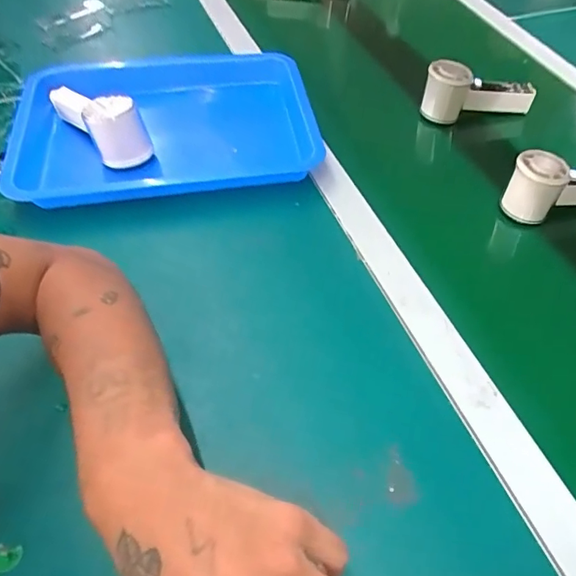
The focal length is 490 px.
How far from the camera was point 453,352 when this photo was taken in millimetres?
411

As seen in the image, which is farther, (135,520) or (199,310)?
(199,310)

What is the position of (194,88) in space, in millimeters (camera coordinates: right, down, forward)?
(-123, -273, 744)

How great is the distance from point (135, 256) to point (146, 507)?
0.341 metres

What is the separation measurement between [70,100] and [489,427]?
1.945ft

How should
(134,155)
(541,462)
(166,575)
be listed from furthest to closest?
1. (134,155)
2. (541,462)
3. (166,575)

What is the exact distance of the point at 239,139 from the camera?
76.5 cm

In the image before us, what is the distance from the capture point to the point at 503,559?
296 millimetres

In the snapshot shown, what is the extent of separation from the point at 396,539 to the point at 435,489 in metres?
0.045

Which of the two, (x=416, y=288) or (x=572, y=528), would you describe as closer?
(x=572, y=528)

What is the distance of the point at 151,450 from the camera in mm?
247

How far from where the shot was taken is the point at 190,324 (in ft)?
1.507

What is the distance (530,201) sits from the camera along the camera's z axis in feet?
1.650

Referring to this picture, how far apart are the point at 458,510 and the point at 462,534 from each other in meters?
0.016

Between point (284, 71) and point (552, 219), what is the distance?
1.321ft

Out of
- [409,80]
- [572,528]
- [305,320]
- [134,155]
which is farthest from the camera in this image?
[409,80]

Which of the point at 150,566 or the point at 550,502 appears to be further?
the point at 550,502

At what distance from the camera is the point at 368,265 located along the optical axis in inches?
19.11

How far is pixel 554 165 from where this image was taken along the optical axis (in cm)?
49.0

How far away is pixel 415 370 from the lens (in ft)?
1.300

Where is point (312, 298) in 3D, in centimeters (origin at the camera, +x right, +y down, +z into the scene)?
(2.6, 1.2, 47.3)

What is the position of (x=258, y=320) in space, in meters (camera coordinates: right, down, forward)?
(-0.025, 0.033, 0.465)

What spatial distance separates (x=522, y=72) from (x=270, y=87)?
448 millimetres
